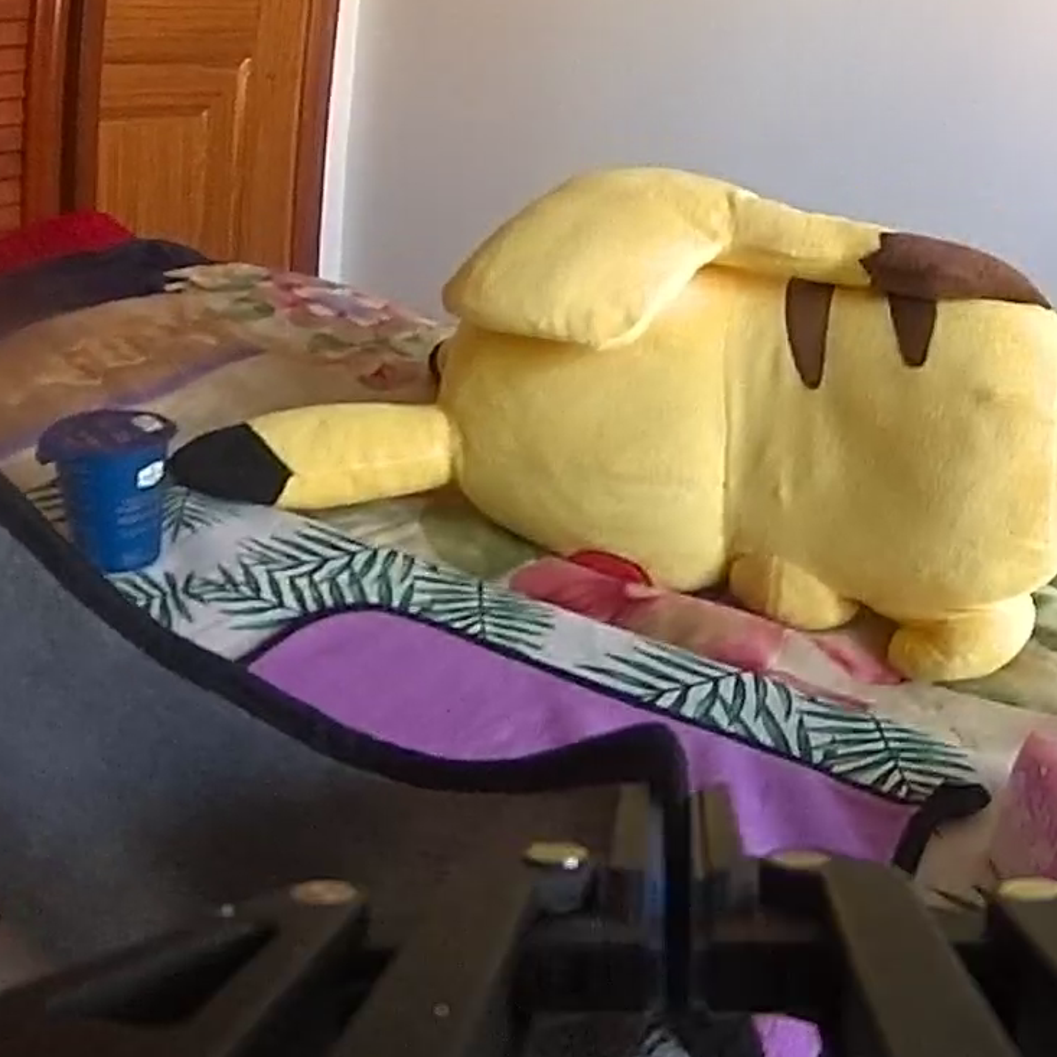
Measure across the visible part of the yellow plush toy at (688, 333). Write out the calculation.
Physical size ≈ 21.5 cm
Edge pixels: (630, 558), (727, 185)
Size in pixels = sqrt((727 - 630)^2 + (558 - 185)^2) = 385 px
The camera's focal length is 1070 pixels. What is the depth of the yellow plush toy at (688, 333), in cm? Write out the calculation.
Depth = focal length * physical size / size in pixels = 1070 * 21.5 / 385 = 59.8 cm
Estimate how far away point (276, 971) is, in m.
0.072
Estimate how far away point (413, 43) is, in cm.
171.4
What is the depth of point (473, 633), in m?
0.471
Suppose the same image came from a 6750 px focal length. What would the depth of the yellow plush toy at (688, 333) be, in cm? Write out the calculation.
Depth = focal length * physical size / size in pixels = 6750 * 21.5 / 385 = 376.9 cm
